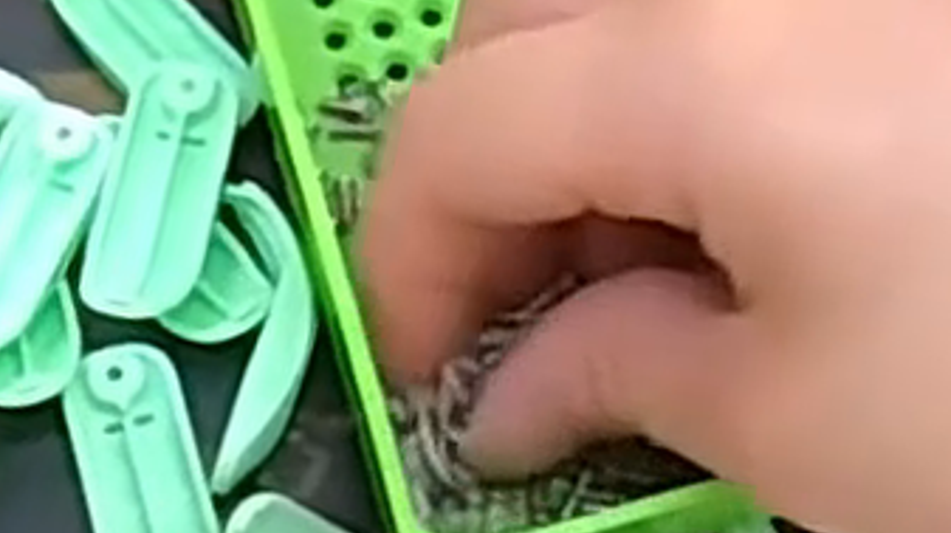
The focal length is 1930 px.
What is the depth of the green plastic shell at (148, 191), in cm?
26.1
